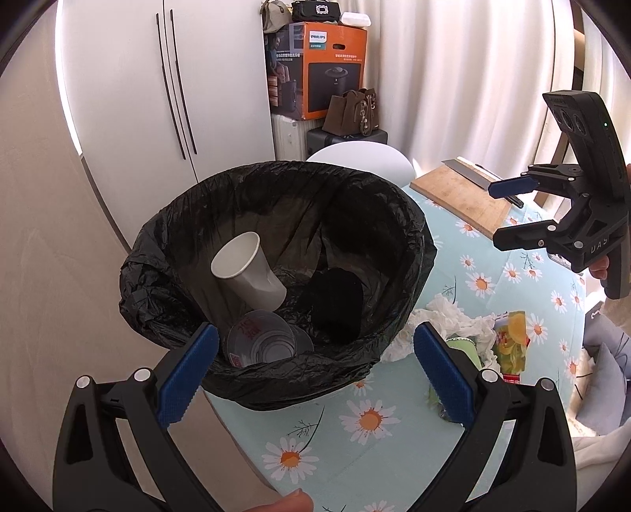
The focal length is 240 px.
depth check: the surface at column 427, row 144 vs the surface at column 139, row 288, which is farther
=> surface at column 427, row 144
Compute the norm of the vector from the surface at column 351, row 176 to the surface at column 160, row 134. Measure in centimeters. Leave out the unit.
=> 108.0
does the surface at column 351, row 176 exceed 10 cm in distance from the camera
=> yes
